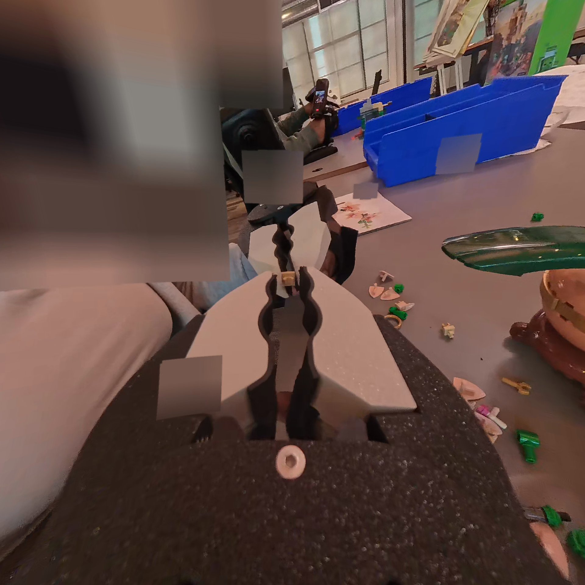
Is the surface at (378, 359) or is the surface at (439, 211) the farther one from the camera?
surface at (439, 211)
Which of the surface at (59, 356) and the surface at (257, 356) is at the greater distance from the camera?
surface at (59, 356)
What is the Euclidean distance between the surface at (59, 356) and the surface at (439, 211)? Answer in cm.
48.2
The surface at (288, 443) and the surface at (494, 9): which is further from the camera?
surface at (494, 9)
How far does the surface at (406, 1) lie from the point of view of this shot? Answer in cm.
456.1
